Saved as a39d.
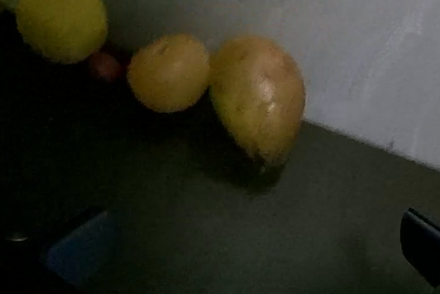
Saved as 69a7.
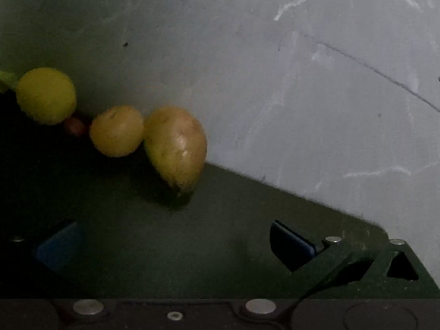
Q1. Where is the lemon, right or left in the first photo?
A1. Left.

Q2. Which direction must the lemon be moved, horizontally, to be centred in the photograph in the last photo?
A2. Right.

